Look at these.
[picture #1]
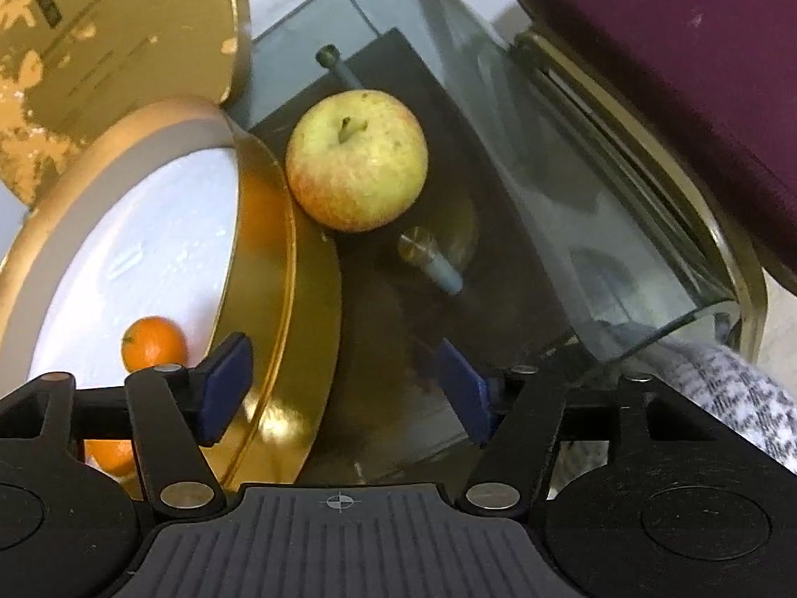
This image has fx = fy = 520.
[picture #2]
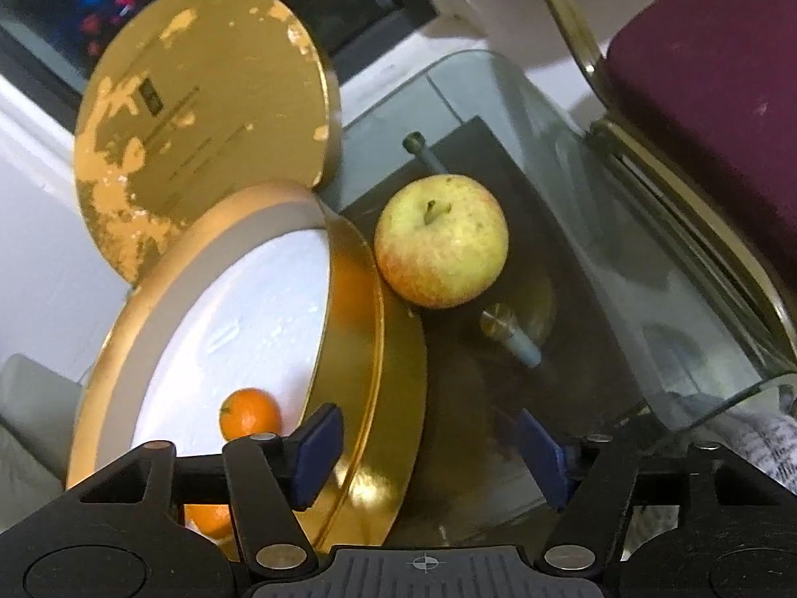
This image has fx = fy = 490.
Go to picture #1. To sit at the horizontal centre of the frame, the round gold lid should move right.
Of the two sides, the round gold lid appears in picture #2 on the left.
